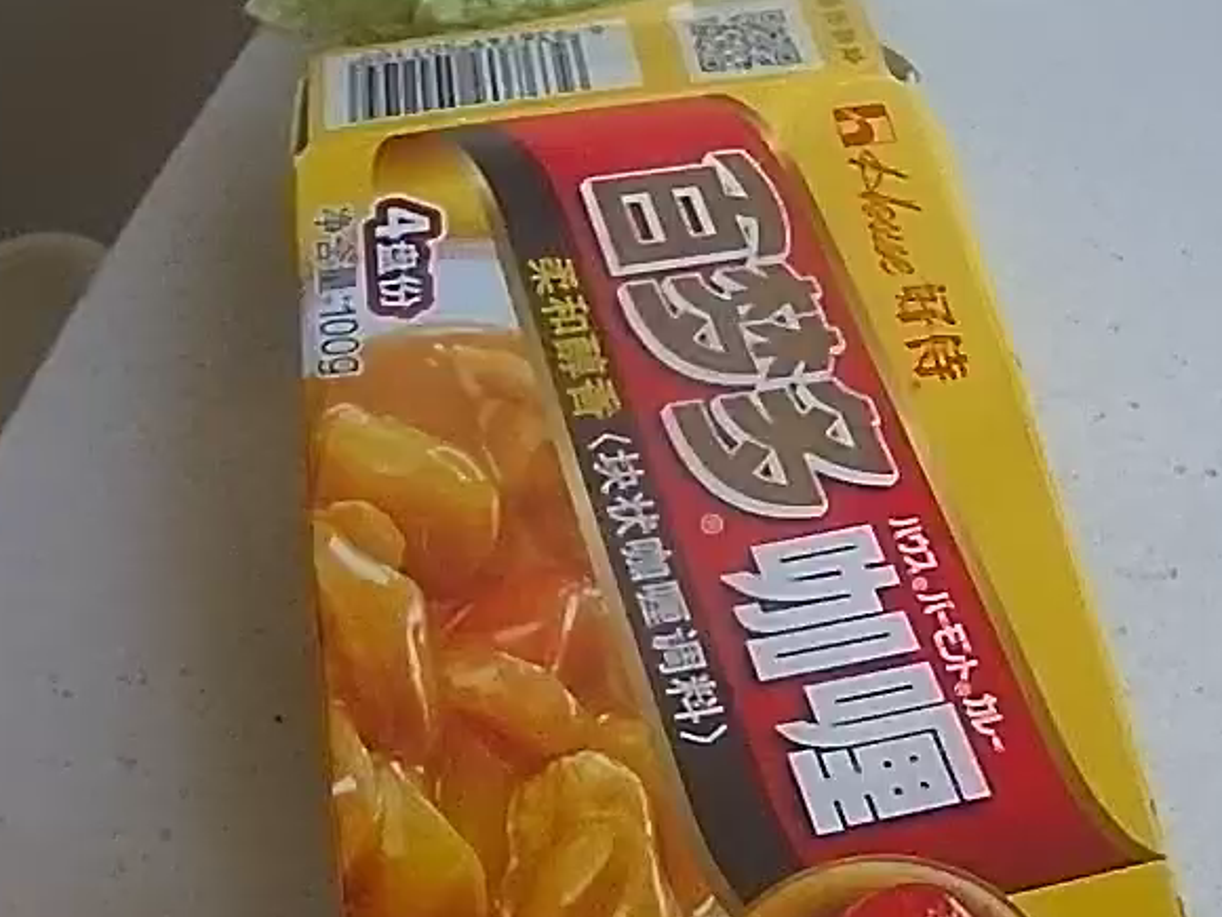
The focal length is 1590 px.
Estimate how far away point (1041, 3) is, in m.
0.21
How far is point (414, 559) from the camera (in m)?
0.13
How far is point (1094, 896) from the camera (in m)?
0.12
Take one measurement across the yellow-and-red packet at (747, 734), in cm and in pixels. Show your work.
Actual span ≈ 6.2 cm
Opposite edges: (333, 802), (1111, 675)
Apparent span = √((1111 − 333)² + (802 − 675)²) = 788 px
